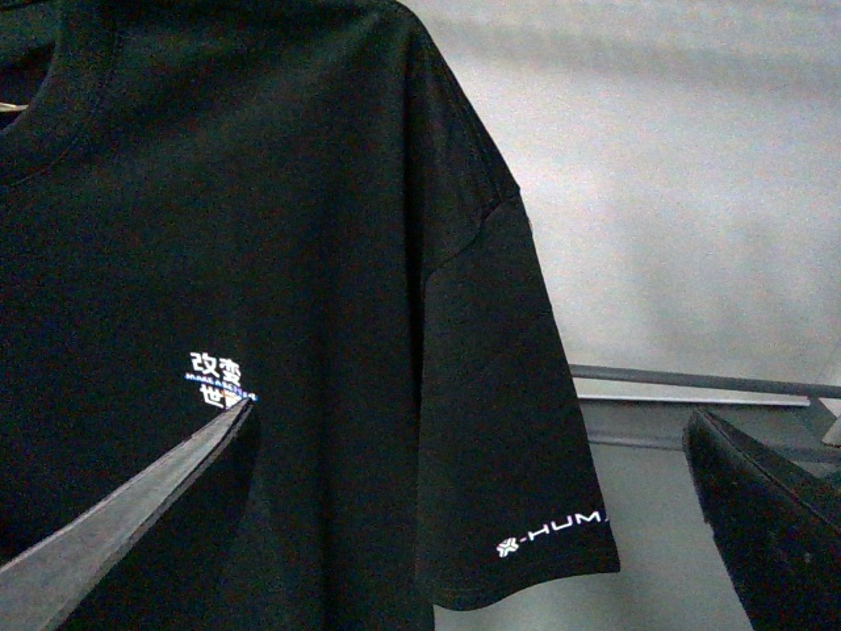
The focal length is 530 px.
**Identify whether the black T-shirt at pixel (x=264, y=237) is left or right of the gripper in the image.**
Left

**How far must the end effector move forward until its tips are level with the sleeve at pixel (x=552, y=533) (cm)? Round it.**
11 cm

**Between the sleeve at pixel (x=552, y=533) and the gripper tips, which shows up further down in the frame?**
The sleeve at pixel (x=552, y=533)

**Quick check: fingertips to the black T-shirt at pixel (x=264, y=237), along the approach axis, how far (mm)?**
163 mm

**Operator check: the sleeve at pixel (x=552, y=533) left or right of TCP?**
Right

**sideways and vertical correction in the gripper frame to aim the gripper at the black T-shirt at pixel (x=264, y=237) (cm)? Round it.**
Left: 8 cm / down: 2 cm

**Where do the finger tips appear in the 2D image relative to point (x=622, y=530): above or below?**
Above

